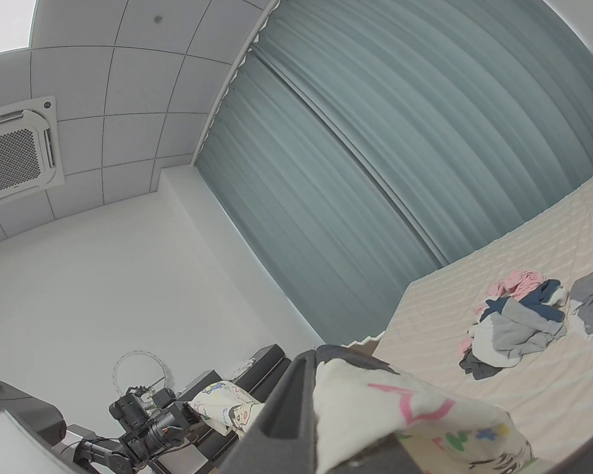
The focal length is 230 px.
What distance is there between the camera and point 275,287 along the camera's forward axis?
8.171ft

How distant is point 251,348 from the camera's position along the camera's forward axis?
7.510 feet

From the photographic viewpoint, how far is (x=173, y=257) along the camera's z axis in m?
2.385

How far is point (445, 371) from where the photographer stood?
58.3 centimetres

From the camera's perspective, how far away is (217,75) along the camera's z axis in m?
1.869

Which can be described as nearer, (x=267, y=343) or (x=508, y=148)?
(x=508, y=148)

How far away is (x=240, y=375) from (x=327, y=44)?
2852 mm

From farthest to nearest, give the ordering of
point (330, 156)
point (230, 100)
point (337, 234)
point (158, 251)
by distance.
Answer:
1. point (158, 251)
2. point (230, 100)
3. point (337, 234)
4. point (330, 156)

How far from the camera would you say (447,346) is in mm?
676

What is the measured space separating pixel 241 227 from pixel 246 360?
143.8 centimetres

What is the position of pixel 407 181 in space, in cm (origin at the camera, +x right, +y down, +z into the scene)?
(75.1, -37.7, 139.6)

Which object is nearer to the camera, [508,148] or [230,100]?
[508,148]

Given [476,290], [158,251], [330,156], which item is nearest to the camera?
[476,290]

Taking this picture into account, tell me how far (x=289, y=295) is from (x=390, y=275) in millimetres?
1180

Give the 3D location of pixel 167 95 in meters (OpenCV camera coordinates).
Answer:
(-1.202, -1.288, 1.701)

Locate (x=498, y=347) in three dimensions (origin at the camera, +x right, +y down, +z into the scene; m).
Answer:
(0.536, 0.302, 0.430)

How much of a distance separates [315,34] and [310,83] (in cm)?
41.6

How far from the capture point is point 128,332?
1740 millimetres

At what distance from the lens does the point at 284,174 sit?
6.524 feet

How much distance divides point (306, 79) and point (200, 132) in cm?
149.0

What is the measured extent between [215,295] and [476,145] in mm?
2693

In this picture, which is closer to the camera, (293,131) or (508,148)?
(508,148)

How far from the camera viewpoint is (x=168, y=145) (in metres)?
2.233
